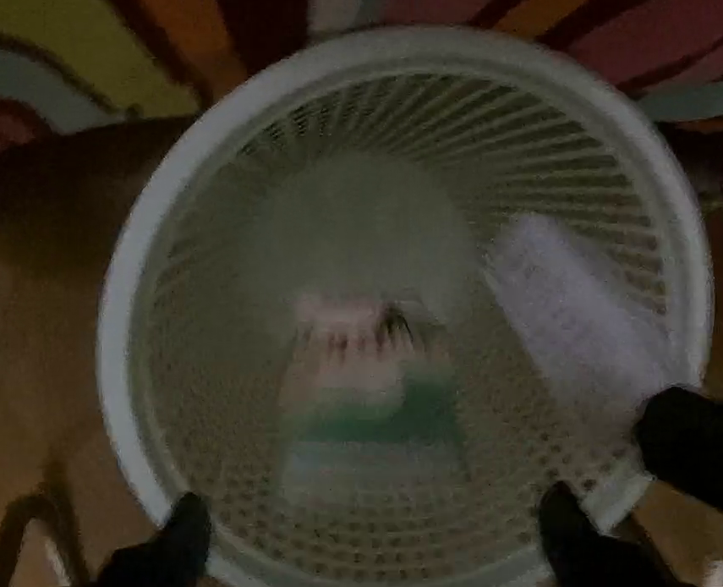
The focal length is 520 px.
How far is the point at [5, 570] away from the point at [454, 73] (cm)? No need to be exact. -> 40 centimetres
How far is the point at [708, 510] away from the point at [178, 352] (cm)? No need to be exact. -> 73 centimetres
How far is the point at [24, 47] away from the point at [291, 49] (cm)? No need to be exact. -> 8 centimetres
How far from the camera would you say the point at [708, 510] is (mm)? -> 574 millimetres
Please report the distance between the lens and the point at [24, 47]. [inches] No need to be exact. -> 4 inches
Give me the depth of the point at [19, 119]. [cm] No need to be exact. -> 18 centimetres
